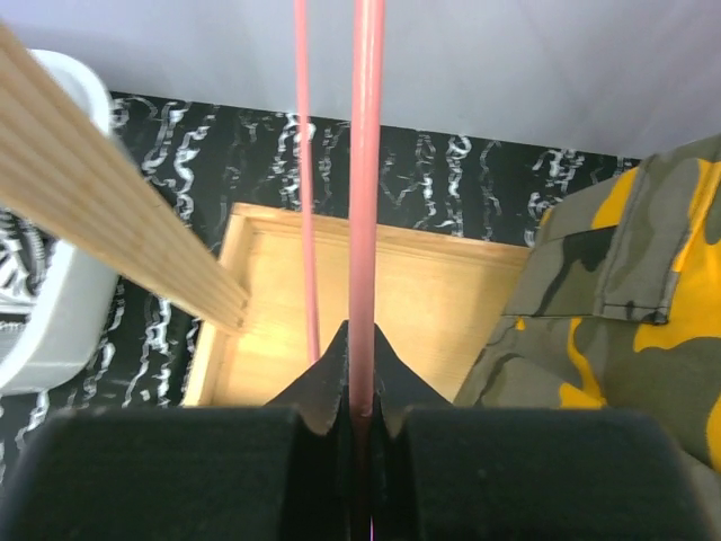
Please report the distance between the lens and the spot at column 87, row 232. From where the picture was taken, the spot at column 87, row 232 is about 19 centimeters away.
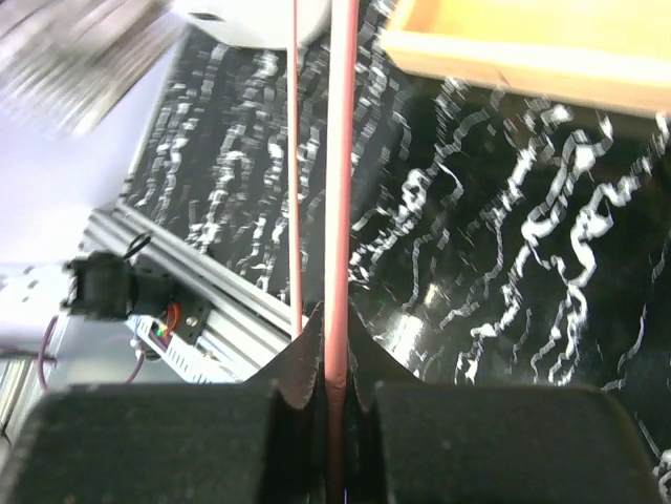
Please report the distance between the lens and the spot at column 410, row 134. From where the picture was taken, the spot at column 410, row 134 is about 45 centimeters away.
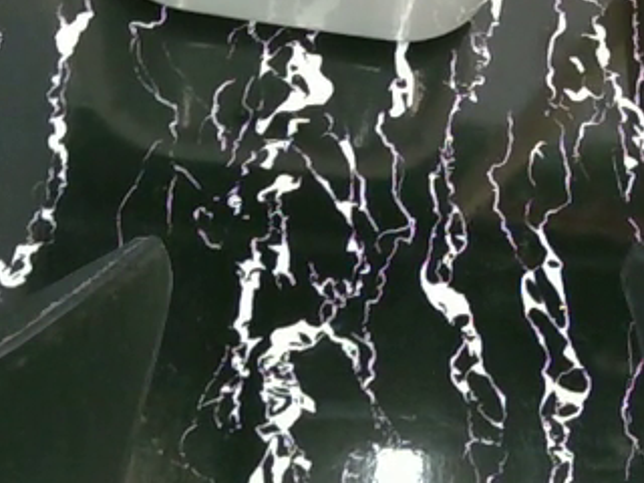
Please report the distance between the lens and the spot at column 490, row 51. From where the picture was taken, the spot at column 490, row 51 is about 45 centimeters away.
